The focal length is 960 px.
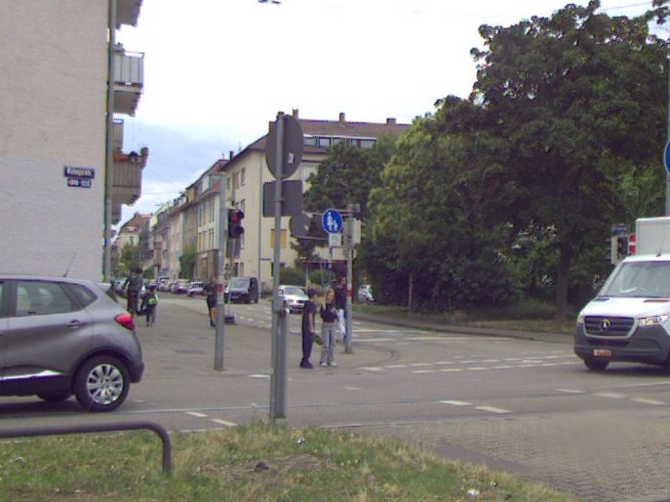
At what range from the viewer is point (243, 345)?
69.5ft

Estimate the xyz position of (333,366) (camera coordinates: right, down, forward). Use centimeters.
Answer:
(-3, 196, 1681)

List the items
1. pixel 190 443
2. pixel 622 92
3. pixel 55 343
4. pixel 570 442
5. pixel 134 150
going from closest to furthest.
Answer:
pixel 190 443 < pixel 570 442 < pixel 55 343 < pixel 134 150 < pixel 622 92

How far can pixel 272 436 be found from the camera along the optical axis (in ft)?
27.8

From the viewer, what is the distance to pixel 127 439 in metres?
7.96

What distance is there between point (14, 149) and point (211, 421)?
10.2 metres

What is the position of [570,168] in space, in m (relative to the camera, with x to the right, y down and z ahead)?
(9.24, -3.11, 37.74)

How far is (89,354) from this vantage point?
1106cm

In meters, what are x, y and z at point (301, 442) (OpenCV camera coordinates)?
(-0.28, 1.60, 8.30)

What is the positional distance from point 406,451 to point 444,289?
35631 millimetres

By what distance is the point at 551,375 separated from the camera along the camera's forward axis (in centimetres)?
1546

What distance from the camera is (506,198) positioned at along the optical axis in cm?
3505

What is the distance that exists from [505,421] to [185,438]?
3.35 m

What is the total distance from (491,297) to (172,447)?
34.6 m

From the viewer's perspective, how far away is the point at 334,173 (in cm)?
5791

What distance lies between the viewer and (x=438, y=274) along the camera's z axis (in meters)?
41.8

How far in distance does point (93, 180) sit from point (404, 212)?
23991 millimetres

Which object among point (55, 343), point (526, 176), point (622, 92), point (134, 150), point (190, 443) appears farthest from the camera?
point (526, 176)

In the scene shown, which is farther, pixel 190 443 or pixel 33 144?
pixel 33 144

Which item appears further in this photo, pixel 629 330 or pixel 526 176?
pixel 526 176

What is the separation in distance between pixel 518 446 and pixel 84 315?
5307mm

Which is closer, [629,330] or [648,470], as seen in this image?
[648,470]

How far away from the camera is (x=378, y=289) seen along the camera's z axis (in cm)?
5608
